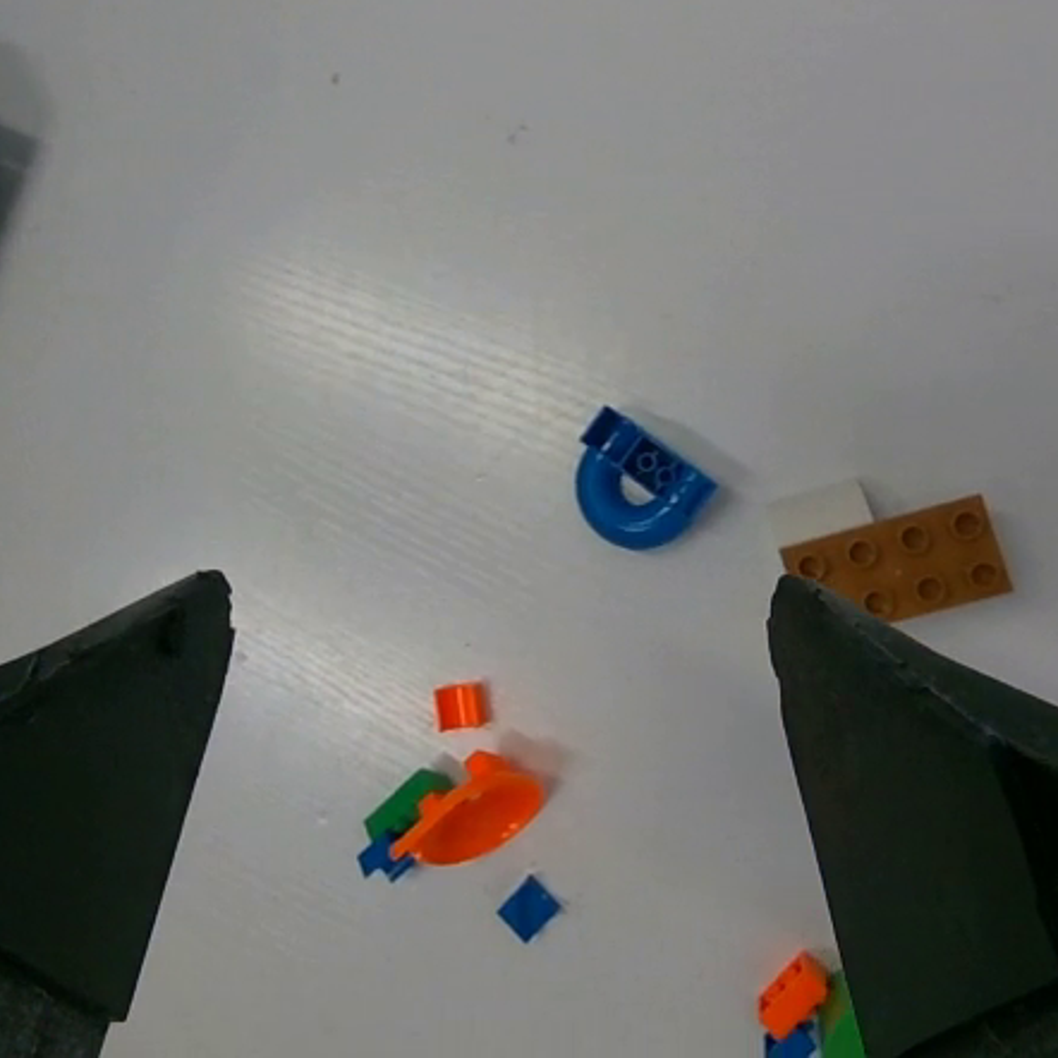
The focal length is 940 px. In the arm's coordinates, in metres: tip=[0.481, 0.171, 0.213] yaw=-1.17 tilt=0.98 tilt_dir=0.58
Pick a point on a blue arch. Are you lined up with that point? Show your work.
Blue arch: at (640, 491)
Spot straight below the gripper: (658, 571)
Error right in the picture ≈ -0.006 m
Error up in the picture ≈ 0.029 m
Picture right, in the arm's axes = (cos(yaw), sin(yaw)) = (cos(-1.17), sin(-1.17)) = (0.390, -0.921)
Picture up, in the arm's axes = (-sin(yaw), cos(yaw)) = (0.921, 0.390)
Move = error right · picture right + error up · picture up = -0.006 · (0.390, -0.921) + 0.029 · (0.921, 0.390) = (0.024, 0.017) m
New position = tip + move = (0.481, 0.171) + (0.024, 0.017) = (0.505, 0.188) m
Length of the move = √(0.024² + 0.017²) = 0.029 m
Lined up (within 0.02 m)? 0.029 ≥ 0.02, so no
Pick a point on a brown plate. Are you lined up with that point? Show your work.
Brown plate: at (910, 558)
Spot straight below the gripper: (658, 571)
Error right in the picture ≈ 0.082 m
Error up in the picture ≈ 0.006 m
Picture right, in the arm's axes = (cos(yaw), sin(yaw)) = (cos(-1.17), sin(-1.17)) = (0.390, -0.921)
Picture up, in the arm's axes = (-sin(yaw), cos(yaw)) = (0.921, 0.390)
Move = error right · picture right + error up · picture up = 0.082 · (0.390, -0.921) + 0.006 · (0.921, 0.390) = (0.038, -0.073) m
New position = tip + move = (0.481, 0.171) + (0.038, -0.073) = (0.519, 0.098) m
Length of the move = √(0.038² + (-0.073)²) = 0.082 m
Lined up (within 0.02 m)? 0.082 ≥ 0.02, so no
